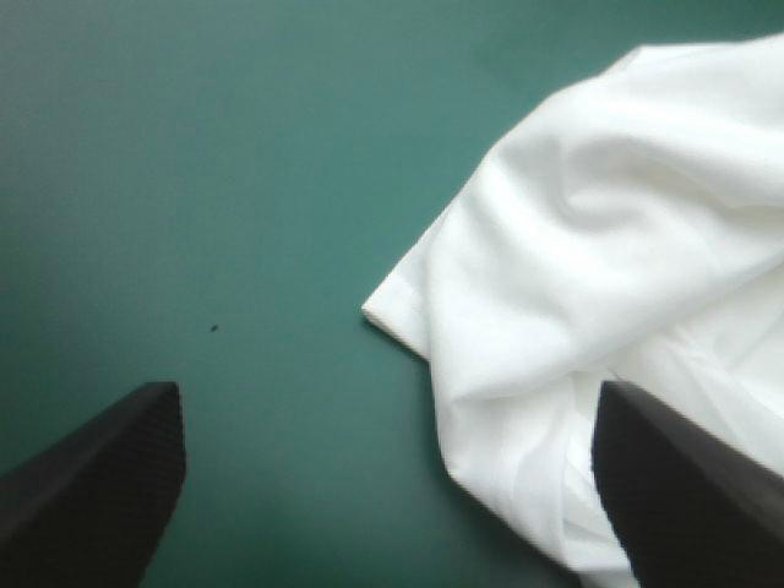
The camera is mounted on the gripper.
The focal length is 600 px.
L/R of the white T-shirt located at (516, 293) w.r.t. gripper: right
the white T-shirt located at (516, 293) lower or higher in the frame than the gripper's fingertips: higher
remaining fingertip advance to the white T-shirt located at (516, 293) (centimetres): 10.3
